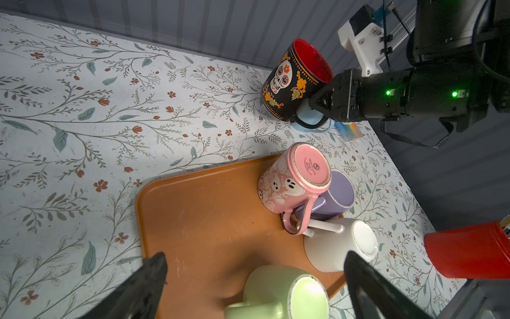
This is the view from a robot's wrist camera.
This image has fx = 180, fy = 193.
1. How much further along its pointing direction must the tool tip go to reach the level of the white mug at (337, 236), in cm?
Roughly 14.3 cm ahead of the tips.
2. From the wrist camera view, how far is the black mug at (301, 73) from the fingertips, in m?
0.307 m away.
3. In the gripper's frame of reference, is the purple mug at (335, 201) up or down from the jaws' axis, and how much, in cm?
The gripper should go 11.2 cm down.
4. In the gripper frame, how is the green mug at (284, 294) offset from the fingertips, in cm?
You'd move 3.4 cm to the right, 12.5 cm down and 5.3 cm forward.
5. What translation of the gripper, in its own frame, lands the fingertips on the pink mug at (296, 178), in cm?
The fingertips will meet the pink mug at (296, 178) after a gripper-frame move of 6.3 cm to the right, 5.3 cm down and 16.1 cm forward.
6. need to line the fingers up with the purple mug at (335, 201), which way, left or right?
My answer: right.
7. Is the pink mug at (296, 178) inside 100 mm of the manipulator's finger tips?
no
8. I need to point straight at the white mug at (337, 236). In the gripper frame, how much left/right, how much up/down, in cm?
To center the white mug at (337, 236) on the tool axis, the gripper moves 13.5 cm to the right and 14.4 cm down.
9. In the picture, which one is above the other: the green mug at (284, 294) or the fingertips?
The fingertips appear above the green mug at (284, 294) in the picture.
